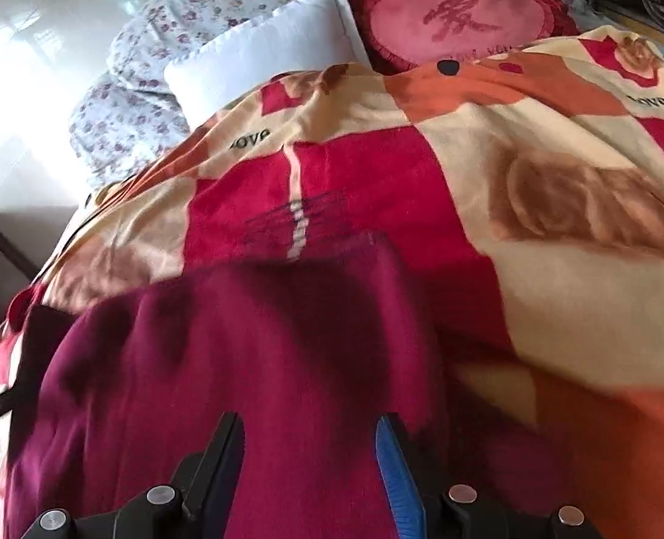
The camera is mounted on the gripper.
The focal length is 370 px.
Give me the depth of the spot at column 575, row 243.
About 18.8cm.

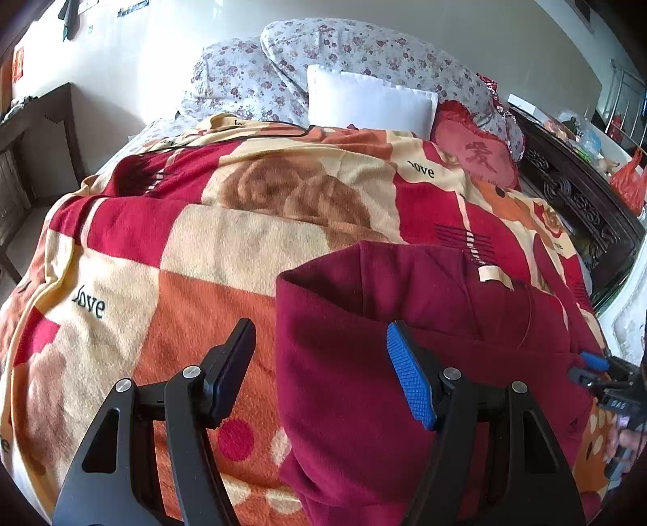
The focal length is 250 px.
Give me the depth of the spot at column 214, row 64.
About 51.6cm.

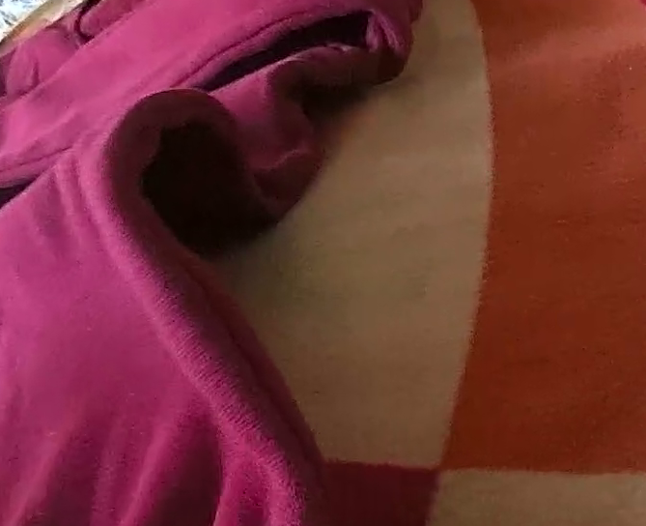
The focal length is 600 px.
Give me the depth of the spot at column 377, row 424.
About 13.2cm.

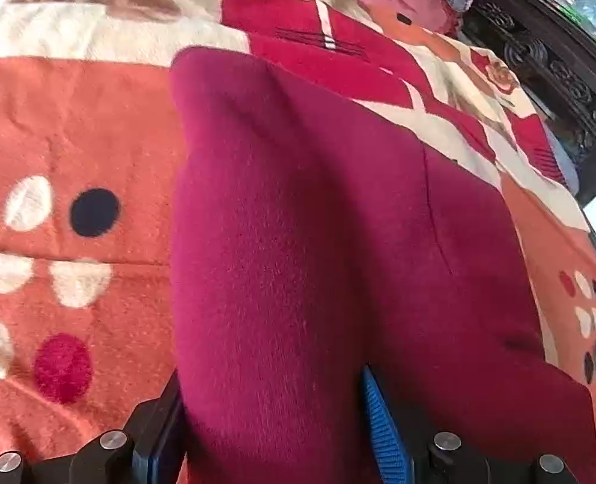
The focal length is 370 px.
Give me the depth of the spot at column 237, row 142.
About 13.5cm.

